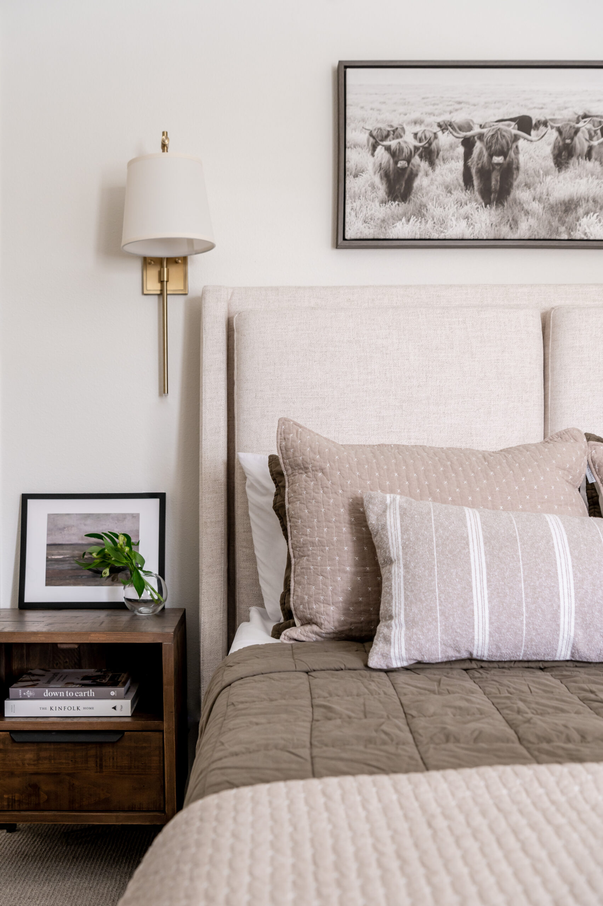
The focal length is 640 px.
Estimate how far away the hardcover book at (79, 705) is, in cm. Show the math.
Endpoints: (4, 715), (138, 699)
Physical size ≈ 31.1 cm
Size in the image = √((138 - 4)² + (715 - 699)²) = 135 px
Depth = focal length × physical size / size in the image = 640 × 31.1 / 135 = 147.4 cm
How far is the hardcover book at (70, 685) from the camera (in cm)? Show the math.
Endpoints: (9, 687), (129, 686)
Physical size ≈ 28.0 cm
Size in the image = √((129 - 9)² + (687 - 686)²) = 120 px
Depth = focal length × physical size / size in the image = 640 × 28.0 / 120 = 149.3 cm
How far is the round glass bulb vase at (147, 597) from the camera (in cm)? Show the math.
Endpoints: (146, 571), (146, 615)
Physical size ≈ 11.5 cm
Size in the image = 615 - 571 = 44 px
Depth = focal length × physical size / size in the image = 640 × 11.5 / 44 = 167.3 cm
